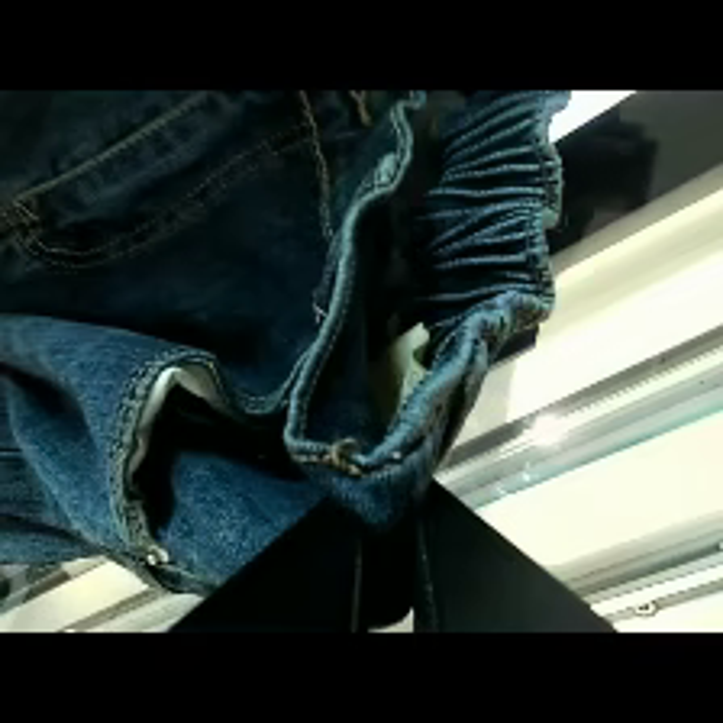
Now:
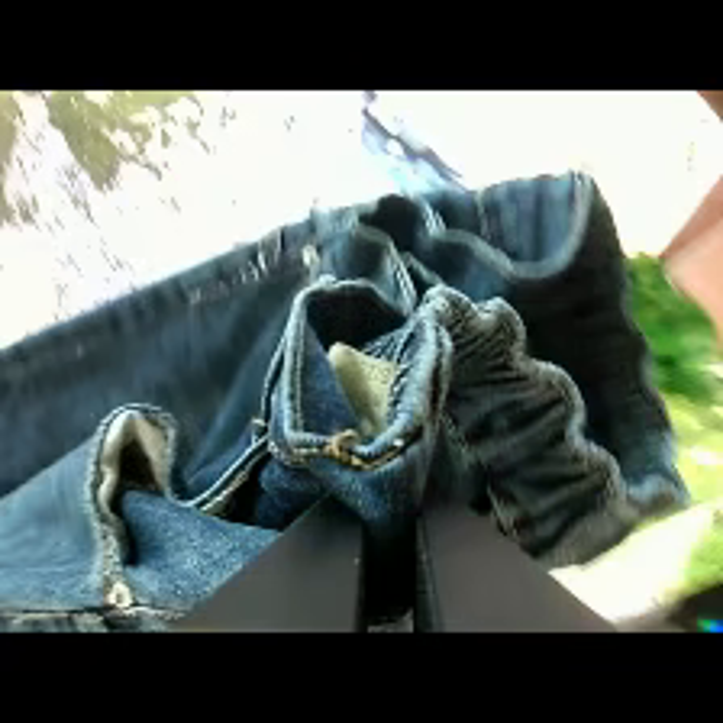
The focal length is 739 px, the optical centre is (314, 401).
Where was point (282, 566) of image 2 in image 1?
on the gripper
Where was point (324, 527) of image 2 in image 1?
on the gripper
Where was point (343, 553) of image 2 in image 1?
on the gripper
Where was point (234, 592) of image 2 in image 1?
on the gripper
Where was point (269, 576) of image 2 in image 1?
on the gripper
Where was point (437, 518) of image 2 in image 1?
on the gripper
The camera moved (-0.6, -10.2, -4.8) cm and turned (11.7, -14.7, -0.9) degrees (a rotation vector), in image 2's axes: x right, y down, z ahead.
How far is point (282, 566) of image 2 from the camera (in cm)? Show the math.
Match in image 1: it moves with the camera, so can't triangulate
Depth by eye ≈ 11.6 cm
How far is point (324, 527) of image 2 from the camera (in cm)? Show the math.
Match in image 1: it moves with the camera, so can't triangulate
Depth by eye ≈ 13.0 cm
